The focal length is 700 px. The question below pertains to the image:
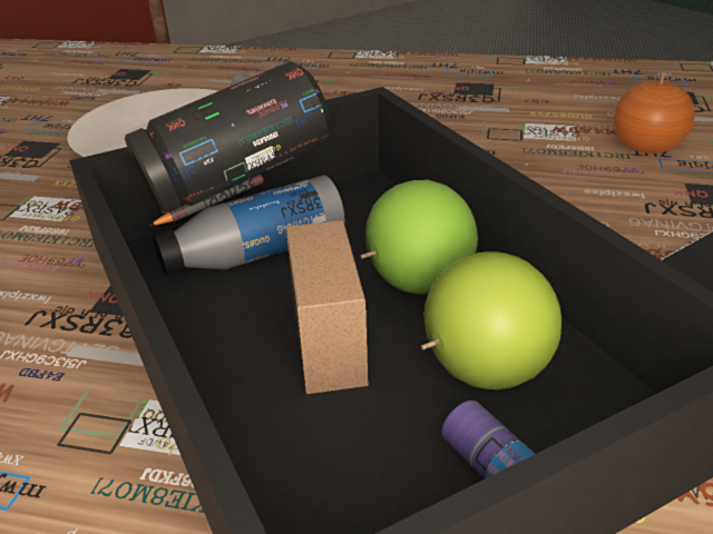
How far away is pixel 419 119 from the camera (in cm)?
53.6

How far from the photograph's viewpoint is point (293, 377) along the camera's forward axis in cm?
41.4

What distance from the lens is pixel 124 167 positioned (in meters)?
0.51

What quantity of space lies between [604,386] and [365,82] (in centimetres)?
51.2

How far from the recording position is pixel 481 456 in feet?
1.11

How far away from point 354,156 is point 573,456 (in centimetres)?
38.2

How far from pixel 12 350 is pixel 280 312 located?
0.17 m

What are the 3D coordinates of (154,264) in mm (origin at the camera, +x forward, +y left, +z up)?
(515, 150, 2)

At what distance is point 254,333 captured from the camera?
448mm

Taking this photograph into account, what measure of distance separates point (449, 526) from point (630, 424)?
0.09 meters

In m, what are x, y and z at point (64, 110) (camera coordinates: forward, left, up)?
(0.770, 0.325, 0.174)

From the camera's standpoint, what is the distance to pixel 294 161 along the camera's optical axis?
57.8cm

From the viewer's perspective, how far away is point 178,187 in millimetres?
455

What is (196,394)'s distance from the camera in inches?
12.04

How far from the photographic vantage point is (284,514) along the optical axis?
0.34 metres

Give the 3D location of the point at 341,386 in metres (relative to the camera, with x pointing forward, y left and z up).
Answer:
(0.403, 0.009, -0.069)

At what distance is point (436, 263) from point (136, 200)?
0.24m
